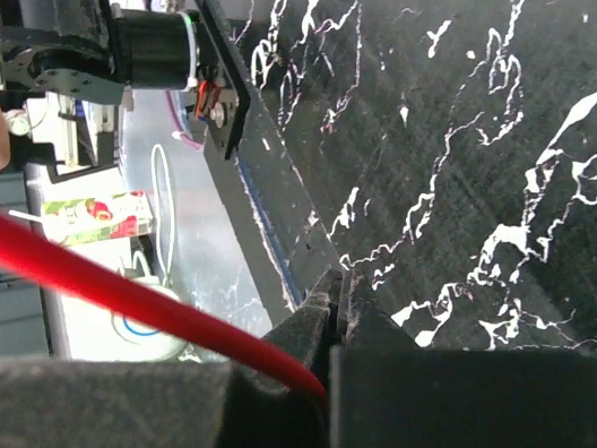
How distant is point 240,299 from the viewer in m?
0.437

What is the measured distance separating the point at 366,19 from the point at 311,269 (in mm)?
153

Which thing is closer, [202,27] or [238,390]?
[238,390]

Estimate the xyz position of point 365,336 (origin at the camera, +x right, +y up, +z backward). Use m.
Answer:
(0.012, -0.020, -0.088)

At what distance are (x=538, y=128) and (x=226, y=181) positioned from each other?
0.311 m

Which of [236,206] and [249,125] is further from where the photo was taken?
[236,206]

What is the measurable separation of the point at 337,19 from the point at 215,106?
18.5cm

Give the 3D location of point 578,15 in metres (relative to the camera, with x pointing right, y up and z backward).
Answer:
(0.080, 0.060, -0.130)

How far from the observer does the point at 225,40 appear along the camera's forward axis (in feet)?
1.286

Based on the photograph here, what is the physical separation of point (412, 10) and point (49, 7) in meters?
0.266

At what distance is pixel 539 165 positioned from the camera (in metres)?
0.149

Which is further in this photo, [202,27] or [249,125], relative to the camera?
[202,27]

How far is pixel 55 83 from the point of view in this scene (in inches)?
14.65

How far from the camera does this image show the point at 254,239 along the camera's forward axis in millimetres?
386

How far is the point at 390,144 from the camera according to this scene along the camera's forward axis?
0.218 metres

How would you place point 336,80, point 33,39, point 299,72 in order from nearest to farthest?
point 336,80 < point 299,72 < point 33,39

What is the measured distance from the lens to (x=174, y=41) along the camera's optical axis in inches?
15.86

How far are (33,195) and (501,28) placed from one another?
2.747 meters

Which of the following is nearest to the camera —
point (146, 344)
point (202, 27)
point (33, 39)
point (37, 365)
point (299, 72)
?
point (37, 365)

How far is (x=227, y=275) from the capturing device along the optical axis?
18.25 inches

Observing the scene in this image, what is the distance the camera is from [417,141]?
0.660 feet

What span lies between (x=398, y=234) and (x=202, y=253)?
34.0 cm

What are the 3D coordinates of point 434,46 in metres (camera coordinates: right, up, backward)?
(0.053, 0.069, -0.184)
